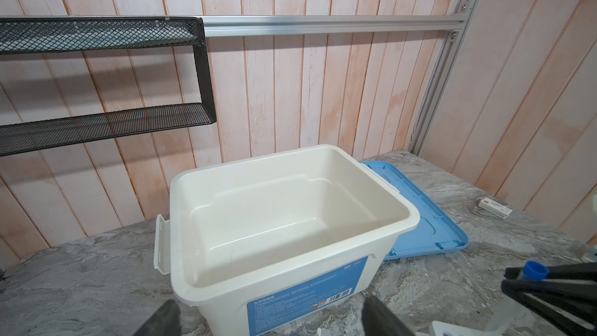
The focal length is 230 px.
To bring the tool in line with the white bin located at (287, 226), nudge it right.
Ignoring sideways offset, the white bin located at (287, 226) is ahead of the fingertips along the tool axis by 36 centimetres.
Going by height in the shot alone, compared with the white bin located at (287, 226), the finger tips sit lower.
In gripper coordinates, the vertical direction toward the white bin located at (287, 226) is down.
